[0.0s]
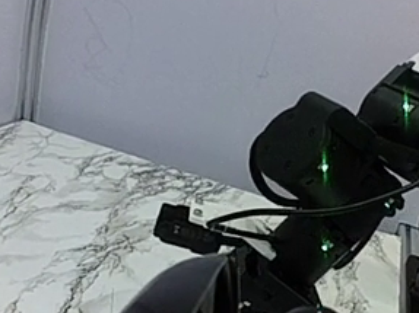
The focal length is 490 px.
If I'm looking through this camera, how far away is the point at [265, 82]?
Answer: 77 centimetres
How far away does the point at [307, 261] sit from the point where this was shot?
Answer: 37 centimetres
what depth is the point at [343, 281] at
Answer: 56 centimetres
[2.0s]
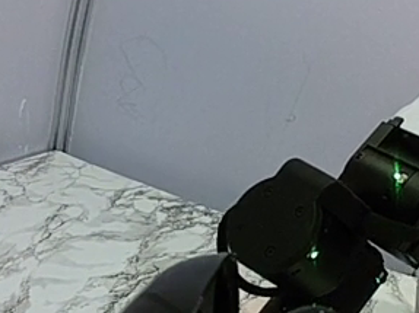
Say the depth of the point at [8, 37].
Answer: 79 centimetres
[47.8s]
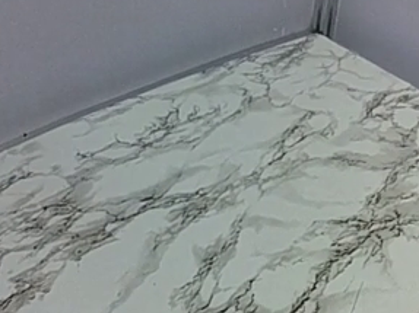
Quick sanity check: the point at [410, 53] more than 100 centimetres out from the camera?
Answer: nope
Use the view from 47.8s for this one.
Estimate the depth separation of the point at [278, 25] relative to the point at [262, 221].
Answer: 32 centimetres
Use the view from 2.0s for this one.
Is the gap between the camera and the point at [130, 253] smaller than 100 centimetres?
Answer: yep
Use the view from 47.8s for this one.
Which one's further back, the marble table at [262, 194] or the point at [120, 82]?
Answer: the point at [120, 82]
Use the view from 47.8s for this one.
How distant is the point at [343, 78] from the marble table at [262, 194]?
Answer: 28 centimetres
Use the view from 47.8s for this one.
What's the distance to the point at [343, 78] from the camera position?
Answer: 70 centimetres
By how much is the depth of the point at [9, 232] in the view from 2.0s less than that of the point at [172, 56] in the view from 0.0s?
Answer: 20 centimetres
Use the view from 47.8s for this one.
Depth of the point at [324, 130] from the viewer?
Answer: 61 centimetres
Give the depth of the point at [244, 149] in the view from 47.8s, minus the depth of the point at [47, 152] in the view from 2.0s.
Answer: -34 centimetres
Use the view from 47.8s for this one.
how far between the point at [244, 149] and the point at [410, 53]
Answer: 35 centimetres
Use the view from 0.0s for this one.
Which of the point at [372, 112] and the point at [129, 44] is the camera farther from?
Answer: the point at [129, 44]
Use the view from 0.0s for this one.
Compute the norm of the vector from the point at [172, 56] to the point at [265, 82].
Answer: 16 centimetres
